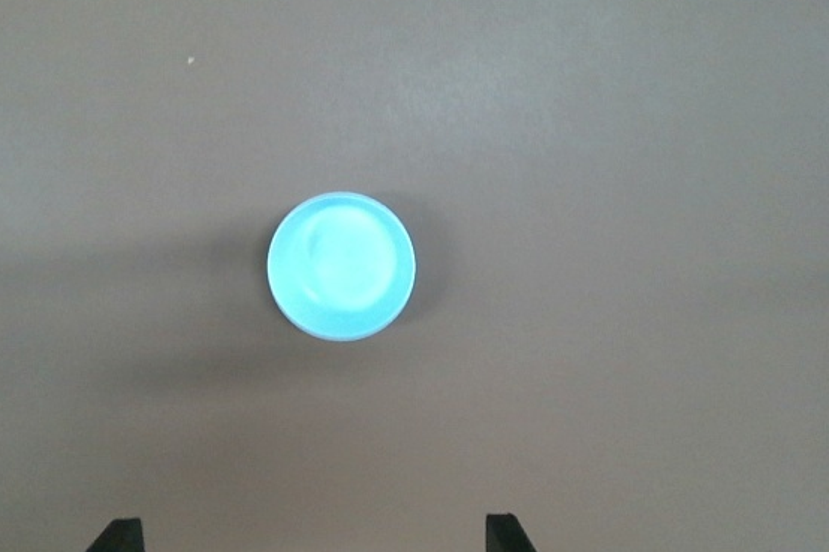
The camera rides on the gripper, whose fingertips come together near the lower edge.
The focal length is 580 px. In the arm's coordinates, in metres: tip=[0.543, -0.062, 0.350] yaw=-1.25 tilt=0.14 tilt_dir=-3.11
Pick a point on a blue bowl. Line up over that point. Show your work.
Blue bowl: at (340, 270)
Going straight down, the gripper lands at: (353, 282)
Gap right in the image ~ -0.011 m
Gap up in the image ~ 0.011 m
Image right, in the arm's axes = (cos(yaw), sin(yaw)) = (cos(-1.25), sin(-1.25)) = (0.315, -0.949)
Image up, in the arm's axes = (-sin(yaw), cos(yaw)) = (0.949, 0.315)
Move = gap right * image right + gap up * image up = -0.011 * (0.315, -0.949) + 0.011 * (0.949, 0.315) = (0.007, 0.014) m
Target = tip + move = (0.543, -0.062) + (0.007, 0.014) = (0.550, -0.048) m
Length of the move = sqrt(0.007**2 + 0.014**2) = 0.016 m
Lined up already (within 0.02 m)? 0.016 < 0.02, so yes
